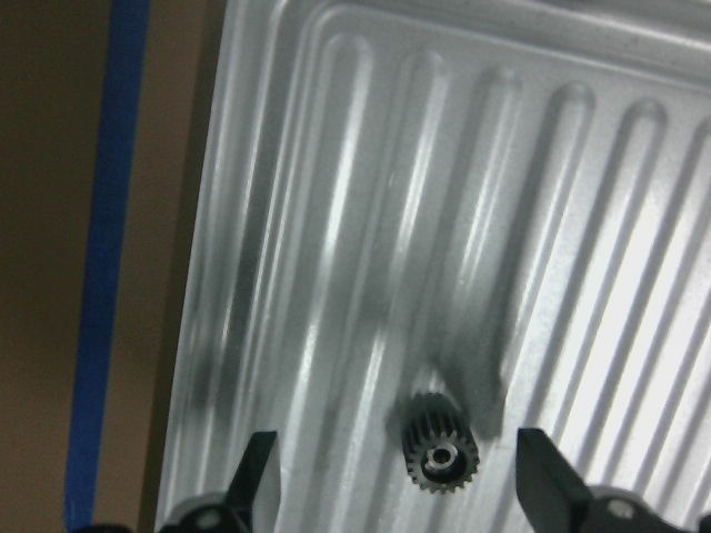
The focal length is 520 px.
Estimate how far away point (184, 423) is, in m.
0.157
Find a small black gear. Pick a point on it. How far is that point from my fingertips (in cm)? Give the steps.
Where the fingertips would meet: at (395, 452), depth ≈ 16.0 cm
Small black gear: at (440, 450), depth ≈ 15.2 cm
Forward = object depth − fingertip depth = 15.2 − 16.0 = -0.8 cm
Right of the fingertips ≈ 1.3 cm
Down from the fingertips ≈ -0.4 cm
Total distance = √(forward² + right² + down²) = √((-0.8)² + 1.3² + (-0.4)²) = 1.6 cm
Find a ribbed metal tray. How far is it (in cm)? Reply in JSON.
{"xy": [456, 194], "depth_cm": 14.2}
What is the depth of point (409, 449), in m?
0.151
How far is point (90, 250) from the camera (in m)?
0.147
